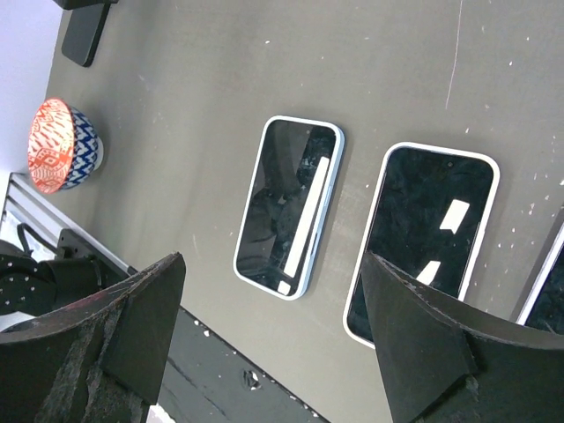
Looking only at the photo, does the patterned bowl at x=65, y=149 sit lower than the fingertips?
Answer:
no
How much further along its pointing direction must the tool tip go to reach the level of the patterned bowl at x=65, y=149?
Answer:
26 cm
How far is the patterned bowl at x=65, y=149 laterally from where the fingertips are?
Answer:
27 cm to the left
